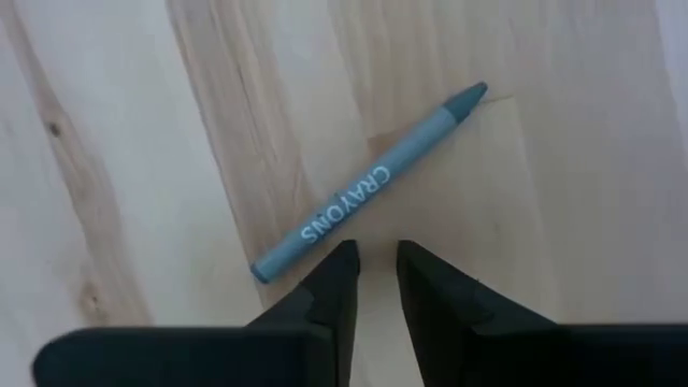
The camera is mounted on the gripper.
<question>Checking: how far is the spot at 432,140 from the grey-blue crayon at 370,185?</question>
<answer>Roughly 2.1 cm.</answer>
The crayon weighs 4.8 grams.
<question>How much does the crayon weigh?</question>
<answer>The crayon weighs 4.8 grams.</answer>
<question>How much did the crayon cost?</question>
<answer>Can't tell from the photo</answer>
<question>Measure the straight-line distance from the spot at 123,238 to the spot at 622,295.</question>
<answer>Roughly 15.2 cm.</answer>
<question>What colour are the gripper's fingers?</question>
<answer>Black</answer>
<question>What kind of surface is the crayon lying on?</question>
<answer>It is lying on a light wooden surface with visible grain.</answer>
